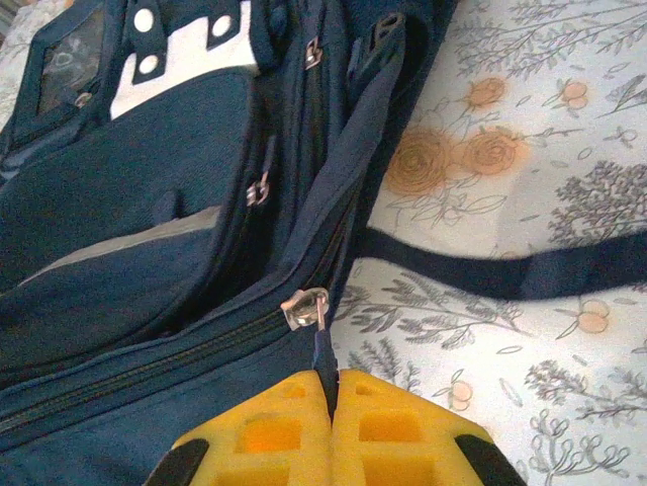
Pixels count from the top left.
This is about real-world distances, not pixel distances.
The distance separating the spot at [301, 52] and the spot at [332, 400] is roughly 18.0 centimeters.
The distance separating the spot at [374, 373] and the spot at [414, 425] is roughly 14.4 centimeters.
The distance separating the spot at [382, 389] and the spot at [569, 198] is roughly 16.5 centimeters.
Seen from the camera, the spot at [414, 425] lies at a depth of 6.9 centimeters.
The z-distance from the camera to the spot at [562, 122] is 20.6 centimeters.
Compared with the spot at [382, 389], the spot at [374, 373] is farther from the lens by 12.8 centimeters.
